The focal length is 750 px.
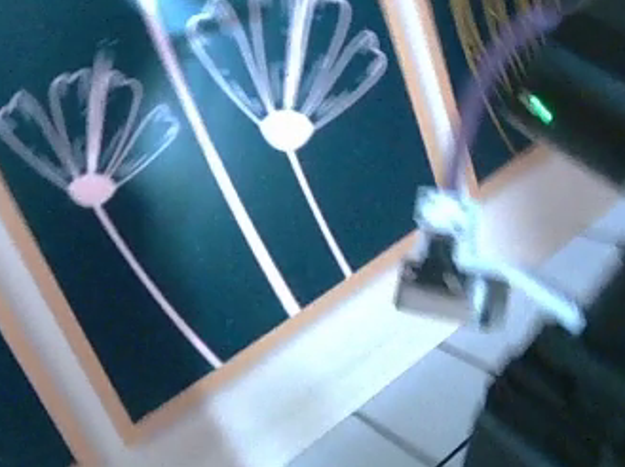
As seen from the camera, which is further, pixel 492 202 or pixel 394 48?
pixel 492 202

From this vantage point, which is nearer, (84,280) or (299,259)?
(84,280)

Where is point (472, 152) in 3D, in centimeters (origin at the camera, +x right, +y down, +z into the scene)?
(14.0, -7.2, 66.3)

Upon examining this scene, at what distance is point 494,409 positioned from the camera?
0.266 m

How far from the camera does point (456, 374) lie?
639 mm

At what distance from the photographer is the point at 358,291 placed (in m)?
0.616

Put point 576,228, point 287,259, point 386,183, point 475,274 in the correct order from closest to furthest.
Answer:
point 475,274 → point 287,259 → point 386,183 → point 576,228

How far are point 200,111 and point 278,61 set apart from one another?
2.76 inches

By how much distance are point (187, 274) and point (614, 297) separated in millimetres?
317

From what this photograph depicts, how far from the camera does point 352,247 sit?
603 mm

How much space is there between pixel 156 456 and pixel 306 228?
197mm

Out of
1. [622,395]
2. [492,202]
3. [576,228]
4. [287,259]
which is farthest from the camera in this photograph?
[576,228]

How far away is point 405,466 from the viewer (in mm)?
572

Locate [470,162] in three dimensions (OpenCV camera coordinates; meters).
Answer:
(0.137, -0.063, 0.661)

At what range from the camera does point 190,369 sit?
0.544 m

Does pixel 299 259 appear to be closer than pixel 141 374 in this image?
No

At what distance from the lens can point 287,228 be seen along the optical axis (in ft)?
1.854

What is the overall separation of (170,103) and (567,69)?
287 millimetres

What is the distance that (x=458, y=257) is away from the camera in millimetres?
308

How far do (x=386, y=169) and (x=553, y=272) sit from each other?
218 millimetres

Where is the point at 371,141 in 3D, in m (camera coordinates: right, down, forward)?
(0.046, -0.073, 0.592)

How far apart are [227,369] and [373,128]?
216 millimetres

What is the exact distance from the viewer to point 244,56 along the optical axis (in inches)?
20.24
